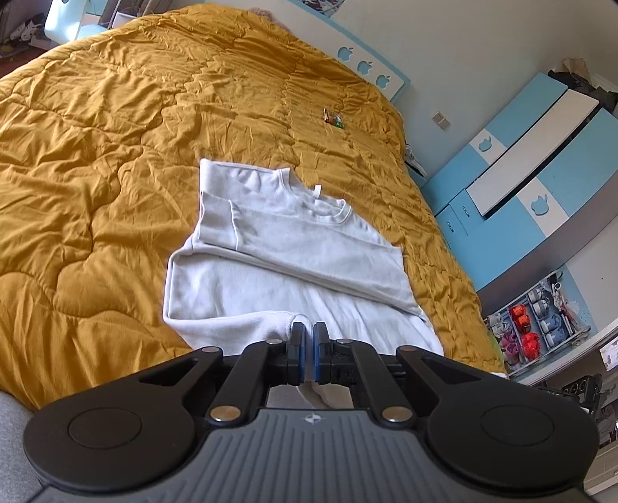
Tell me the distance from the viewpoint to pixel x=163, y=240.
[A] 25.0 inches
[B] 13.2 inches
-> B
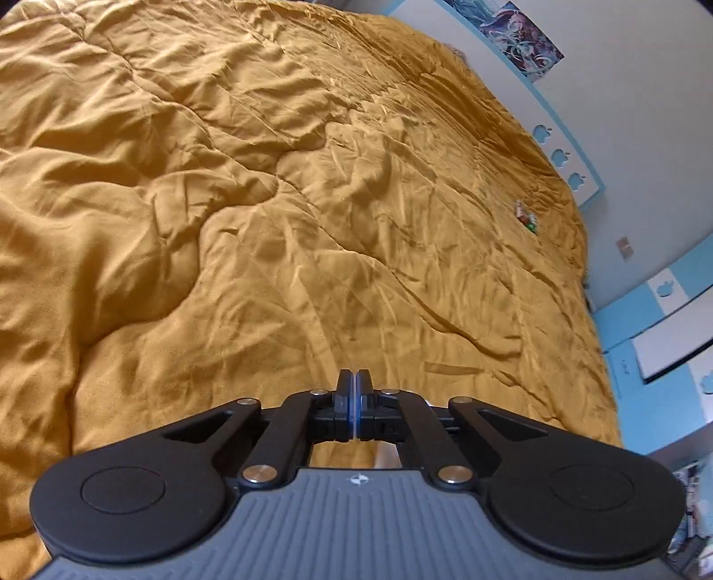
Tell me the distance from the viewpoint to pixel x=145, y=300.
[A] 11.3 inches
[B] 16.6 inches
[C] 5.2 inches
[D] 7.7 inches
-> C
